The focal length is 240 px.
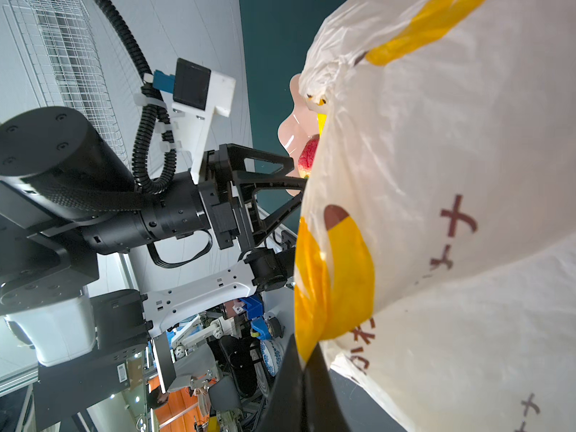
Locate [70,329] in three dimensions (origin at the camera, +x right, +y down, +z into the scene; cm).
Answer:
(-26.8, 13.1, 31.8)

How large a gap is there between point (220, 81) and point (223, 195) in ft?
0.30

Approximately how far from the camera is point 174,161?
22.8 cm

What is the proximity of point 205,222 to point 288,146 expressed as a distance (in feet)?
0.87

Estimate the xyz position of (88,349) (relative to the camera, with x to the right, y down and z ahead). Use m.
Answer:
(-0.277, 0.173, 0.357)

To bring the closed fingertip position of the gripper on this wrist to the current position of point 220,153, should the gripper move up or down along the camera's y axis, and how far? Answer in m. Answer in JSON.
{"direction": "up", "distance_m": 0.106}

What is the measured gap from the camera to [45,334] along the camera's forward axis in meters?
0.30

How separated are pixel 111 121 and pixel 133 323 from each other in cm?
46.2

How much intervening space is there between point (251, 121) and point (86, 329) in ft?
1.95

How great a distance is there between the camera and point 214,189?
221 millimetres

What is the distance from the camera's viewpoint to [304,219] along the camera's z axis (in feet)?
0.29

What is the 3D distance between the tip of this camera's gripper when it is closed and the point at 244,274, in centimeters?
41.6

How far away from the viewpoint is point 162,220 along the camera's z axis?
0.761ft

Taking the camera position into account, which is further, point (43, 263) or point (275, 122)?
point (275, 122)

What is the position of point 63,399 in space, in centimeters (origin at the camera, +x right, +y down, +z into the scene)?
(-63.4, 48.4, 73.7)

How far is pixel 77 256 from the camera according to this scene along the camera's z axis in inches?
8.95

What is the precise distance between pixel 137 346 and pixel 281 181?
1.190ft

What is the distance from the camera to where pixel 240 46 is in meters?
0.70

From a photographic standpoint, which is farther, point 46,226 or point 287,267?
point 287,267

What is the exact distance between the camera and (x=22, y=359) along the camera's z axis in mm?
673

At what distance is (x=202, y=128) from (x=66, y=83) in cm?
55.4

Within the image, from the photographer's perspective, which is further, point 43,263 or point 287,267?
point 287,267

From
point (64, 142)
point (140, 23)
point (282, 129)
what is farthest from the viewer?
point (140, 23)

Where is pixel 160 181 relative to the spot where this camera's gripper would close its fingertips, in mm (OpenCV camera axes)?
(-117, -77, 124)

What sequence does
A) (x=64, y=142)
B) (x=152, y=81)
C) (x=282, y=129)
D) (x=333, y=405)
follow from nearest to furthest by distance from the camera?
(x=333, y=405)
(x=64, y=142)
(x=152, y=81)
(x=282, y=129)

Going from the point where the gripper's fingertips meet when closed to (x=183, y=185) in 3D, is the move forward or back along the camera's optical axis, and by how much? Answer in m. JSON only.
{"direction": "forward", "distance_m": 0.133}

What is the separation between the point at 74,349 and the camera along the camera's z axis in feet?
1.12
